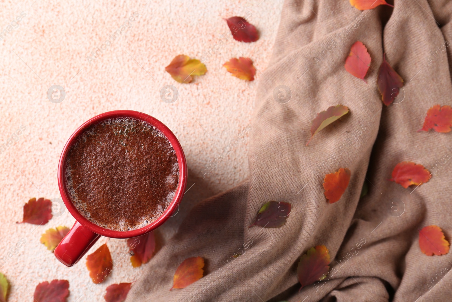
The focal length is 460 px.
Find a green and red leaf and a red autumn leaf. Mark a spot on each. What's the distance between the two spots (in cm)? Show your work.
Green and red leaf: at (313, 265), depth ≈ 35.0 cm
Red autumn leaf: at (388, 82), depth ≈ 35.2 cm
Gap across the image ≈ 14.9 cm
Depth gap = 35.2 - 35.0 = 0.2 cm
Total distance = √(gap across the image² + depth gap²) = √(14.9² + 0.2²) = 14.9 cm
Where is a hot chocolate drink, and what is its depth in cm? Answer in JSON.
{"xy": [121, 174], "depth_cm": 30.5}
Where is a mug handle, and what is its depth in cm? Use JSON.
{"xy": [75, 244], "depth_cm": 30.2}
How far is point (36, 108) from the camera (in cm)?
37.8
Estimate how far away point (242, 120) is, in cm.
37.9
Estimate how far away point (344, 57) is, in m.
0.355
